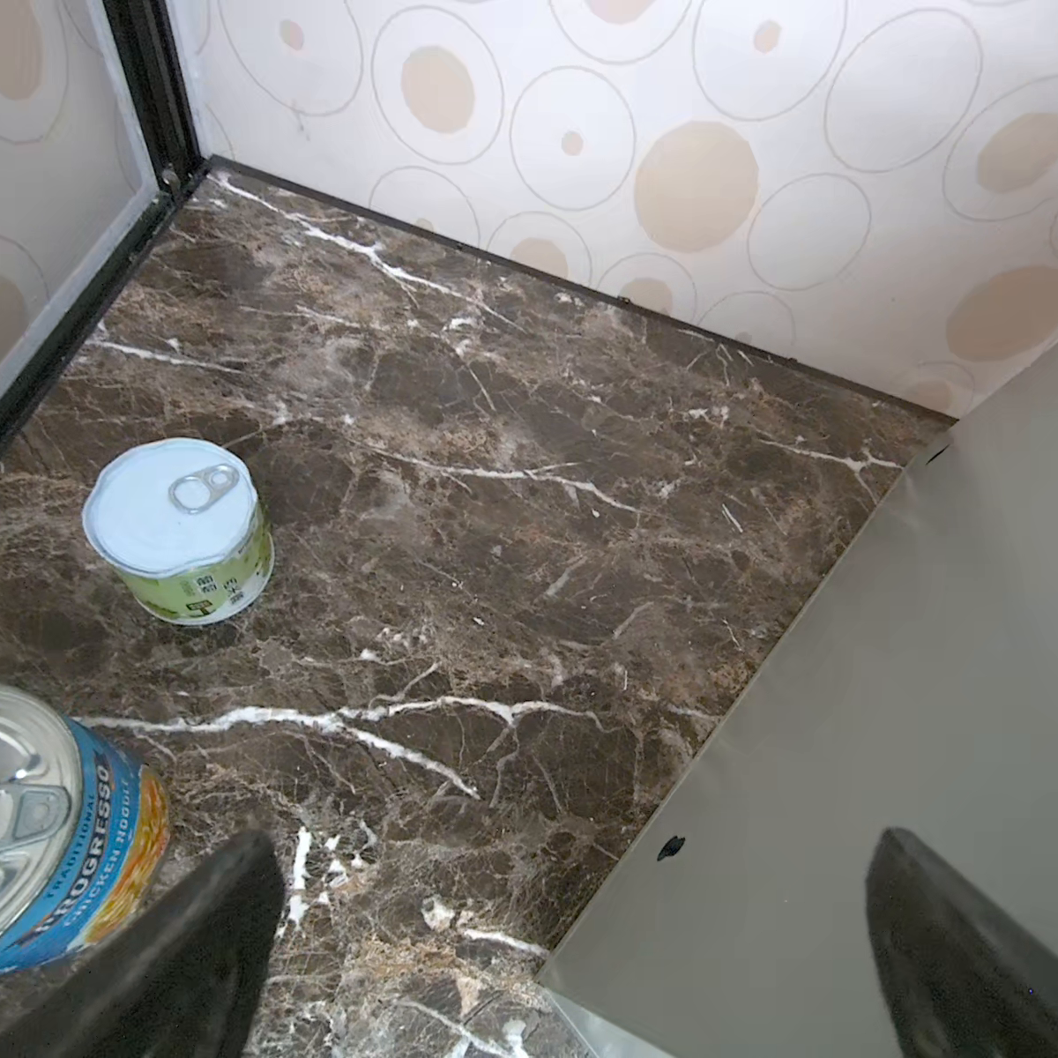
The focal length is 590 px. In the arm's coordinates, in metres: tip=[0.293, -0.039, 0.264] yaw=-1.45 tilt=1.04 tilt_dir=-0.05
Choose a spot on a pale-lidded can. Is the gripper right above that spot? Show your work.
Pale-lidded can: at (176, 523)
Spot straight below the gripper: (427, 904)
Gap right in the picture ≈ -0.146 m
Gap up in the picture ≈ 0.154 m
Picture right, in the arm's axes = (cos(yaw), sin(yaw)) = (cos(-1.45), sin(-1.45)) = (0.121, -0.993)
Picture up, in the arm's axes = (-sin(yaw), cos(yaw)) = (0.993, 0.121)
Move = gap right × picture right + gap up × picture up = -0.146 × (0.121, -0.993) + 0.154 × (0.993, 0.121) = (0.135, 0.164) m
Goal = tip + move = (0.293, -0.039) + (0.135, 0.164) = (0.428, 0.125) m
Length of the move = √(0.135² + 0.164²) = 0.212 m
Lined up (within 0.02 m)? 0.212 ≥ 0.02, so no
